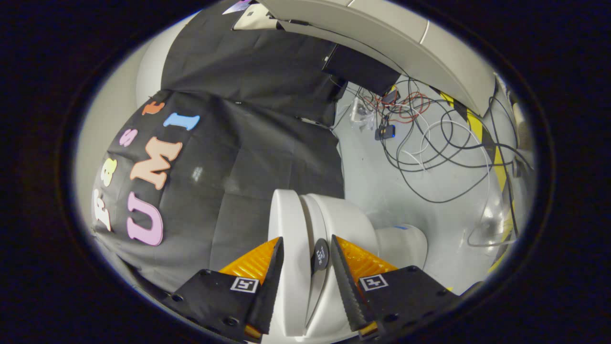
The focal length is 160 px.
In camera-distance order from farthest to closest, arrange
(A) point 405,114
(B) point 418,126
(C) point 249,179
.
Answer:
(C) point 249,179 > (A) point 405,114 > (B) point 418,126

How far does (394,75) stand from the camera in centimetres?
43.3

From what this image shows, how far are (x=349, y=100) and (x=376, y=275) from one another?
1.072 metres

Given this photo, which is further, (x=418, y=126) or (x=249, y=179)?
(x=249, y=179)

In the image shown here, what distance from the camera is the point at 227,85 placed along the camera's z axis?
874mm

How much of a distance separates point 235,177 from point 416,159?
2.620ft

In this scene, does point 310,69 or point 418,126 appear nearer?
point 418,126

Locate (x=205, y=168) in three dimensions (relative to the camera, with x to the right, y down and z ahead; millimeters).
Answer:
(-547, -62, 699)

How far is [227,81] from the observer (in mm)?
854

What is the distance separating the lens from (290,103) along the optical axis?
1.030 metres

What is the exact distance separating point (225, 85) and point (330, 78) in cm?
80.4

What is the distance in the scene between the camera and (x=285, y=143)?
0.942 metres

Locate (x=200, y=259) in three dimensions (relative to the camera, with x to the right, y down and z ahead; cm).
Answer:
(-48.6, 41.4, 47.9)

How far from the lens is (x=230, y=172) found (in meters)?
0.750

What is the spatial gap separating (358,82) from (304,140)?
55.6 cm

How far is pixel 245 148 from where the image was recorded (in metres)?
0.852

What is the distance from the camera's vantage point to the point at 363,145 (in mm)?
723
